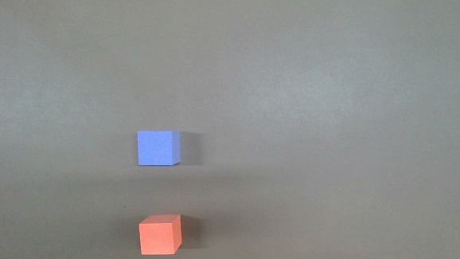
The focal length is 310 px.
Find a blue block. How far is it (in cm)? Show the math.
Pixel: (157, 147)
Edge pixels: (159, 131), (159, 165)
Size in pixels = 165 - 131 = 34 px
Real size: about 6.0 cm
Depth = focal length * real size / size in pixels = 310 * 6.0 / 34 = 54.7 cm
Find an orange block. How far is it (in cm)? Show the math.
Pixel: (160, 230)
Edge pixels: (140, 235), (181, 234)
Size in pixels = sqrt((181 - 140)^2 + (235 - 234)^2) = 41 px
Real size: about 7.4 cm
Depth = focal length * real size / size in pixels = 310 * 7.4 / 41 = 56.0 cm
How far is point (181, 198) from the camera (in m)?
0.618
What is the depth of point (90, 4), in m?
0.561
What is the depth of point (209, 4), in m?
0.558
